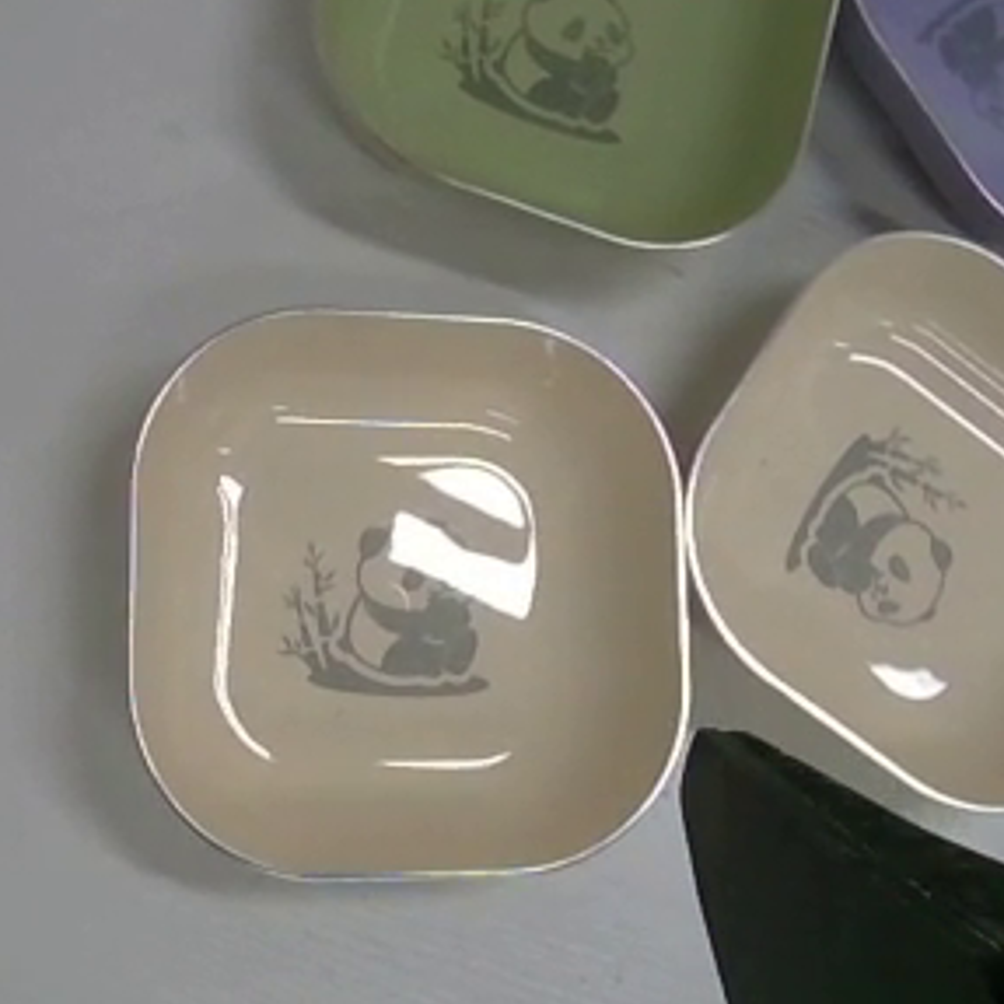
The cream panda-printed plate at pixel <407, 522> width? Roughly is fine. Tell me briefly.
About 146 mm.
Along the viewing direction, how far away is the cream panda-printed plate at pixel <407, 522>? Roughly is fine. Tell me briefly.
The depth is 378 mm.
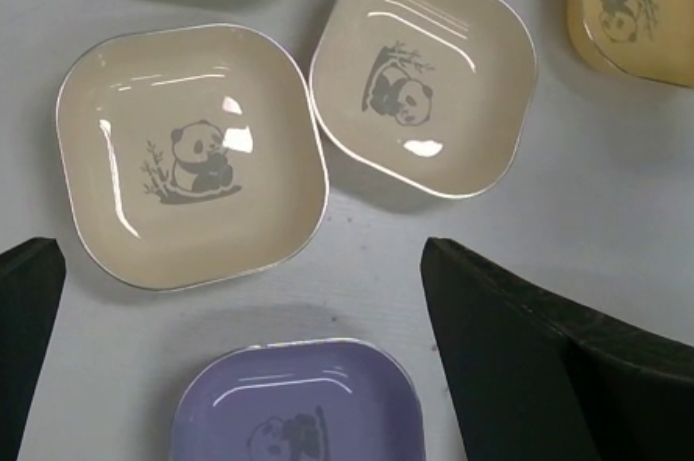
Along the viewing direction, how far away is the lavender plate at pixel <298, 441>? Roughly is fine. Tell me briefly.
The depth is 357 mm.
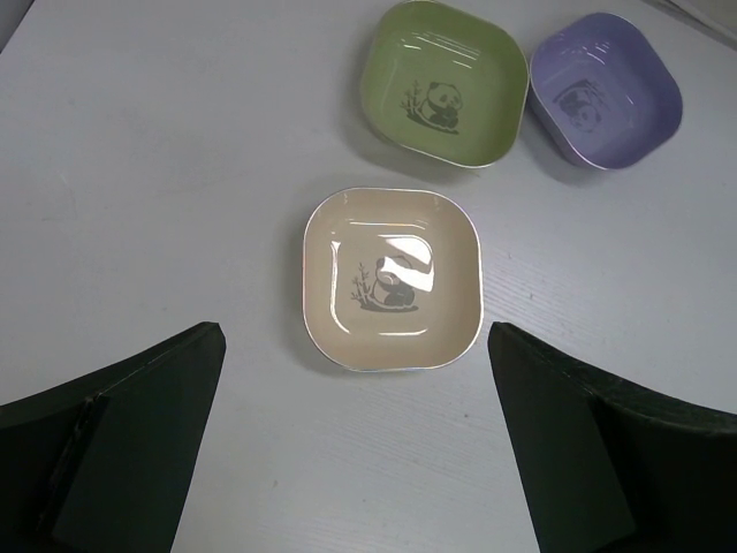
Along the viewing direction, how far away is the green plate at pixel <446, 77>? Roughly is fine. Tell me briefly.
The depth is 419 mm.
